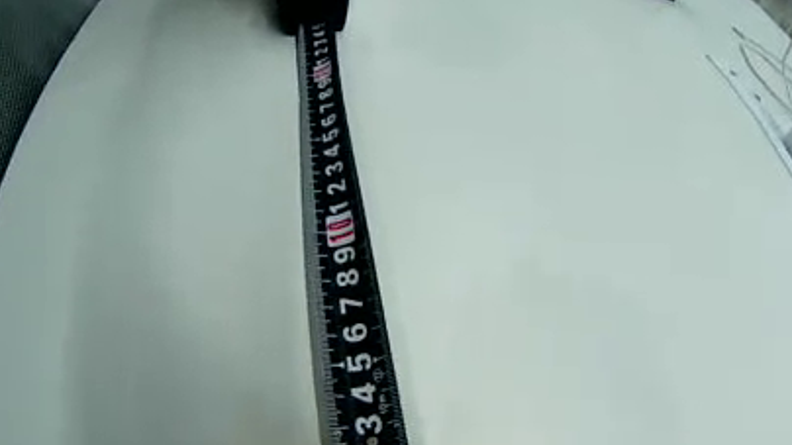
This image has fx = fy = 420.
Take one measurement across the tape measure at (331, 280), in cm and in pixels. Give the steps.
Physical size: about 2.5 cm
Opposite edges: (306, 285), (376, 273)
Size in pixels = sqrt((376 - 306)^2 + (285 - 273)^2) = 71 px
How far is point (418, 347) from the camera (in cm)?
14.3
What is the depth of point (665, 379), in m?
0.14
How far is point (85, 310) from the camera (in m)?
0.15
